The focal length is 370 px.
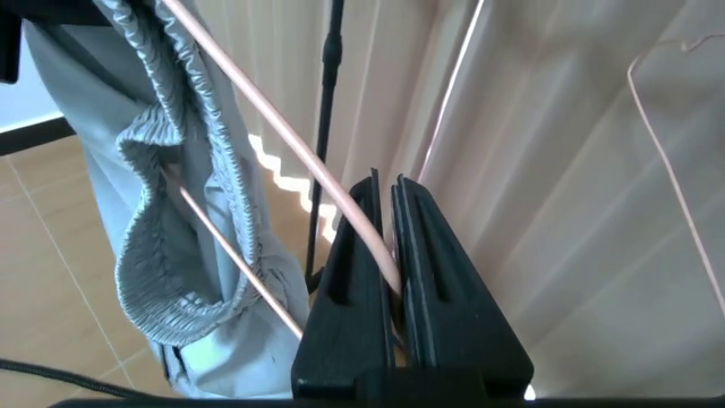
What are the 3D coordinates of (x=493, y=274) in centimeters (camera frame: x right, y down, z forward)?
(34.9, 18.5, 97.1)

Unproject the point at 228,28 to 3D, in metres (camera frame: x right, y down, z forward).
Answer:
(-0.417, -0.552, 1.159)

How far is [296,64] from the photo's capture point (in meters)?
1.049

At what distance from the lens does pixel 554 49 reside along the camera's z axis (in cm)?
62.0

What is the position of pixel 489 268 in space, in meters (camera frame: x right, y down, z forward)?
(0.337, 0.166, 0.963)

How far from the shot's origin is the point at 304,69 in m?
1.056

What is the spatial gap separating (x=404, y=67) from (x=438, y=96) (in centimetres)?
9.8

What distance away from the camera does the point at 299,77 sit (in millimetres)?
1079

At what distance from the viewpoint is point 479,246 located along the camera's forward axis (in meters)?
0.943

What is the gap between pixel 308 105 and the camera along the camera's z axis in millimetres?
1150

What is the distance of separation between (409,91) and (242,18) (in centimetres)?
60.9

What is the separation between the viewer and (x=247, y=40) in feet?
3.759

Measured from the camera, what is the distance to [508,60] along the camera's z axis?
674mm

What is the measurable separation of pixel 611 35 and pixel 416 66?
34.7 cm

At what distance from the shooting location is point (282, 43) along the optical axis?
1.013m
